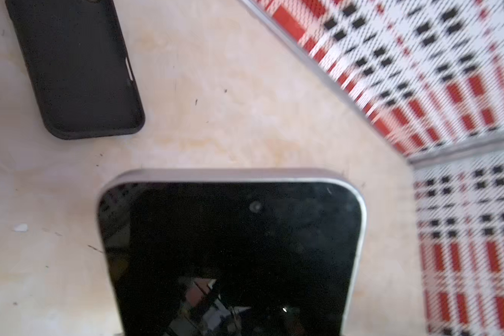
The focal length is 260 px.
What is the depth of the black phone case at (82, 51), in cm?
20.6
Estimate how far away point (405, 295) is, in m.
0.574
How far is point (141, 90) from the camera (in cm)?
23.5
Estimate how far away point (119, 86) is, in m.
0.219
